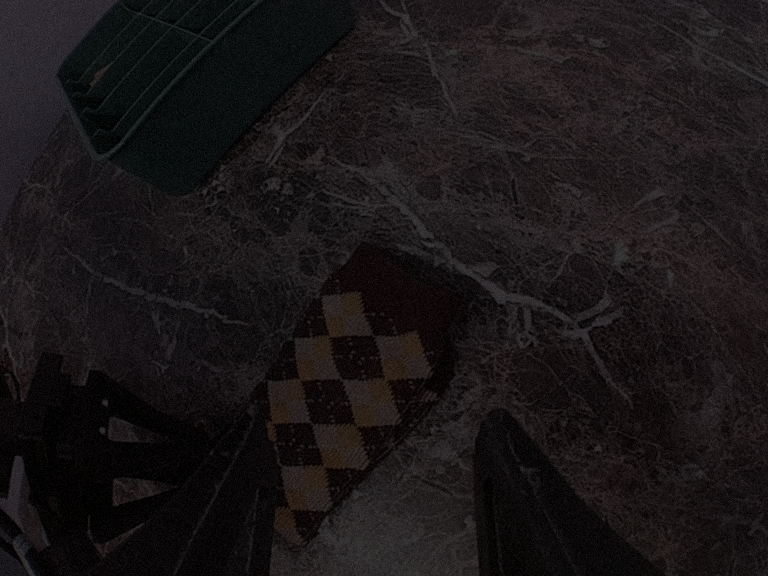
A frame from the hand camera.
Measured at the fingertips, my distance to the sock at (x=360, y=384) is 0.12 m.
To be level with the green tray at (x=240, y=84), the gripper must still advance 0.25 m.
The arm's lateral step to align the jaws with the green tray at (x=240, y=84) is 0.10 m left.
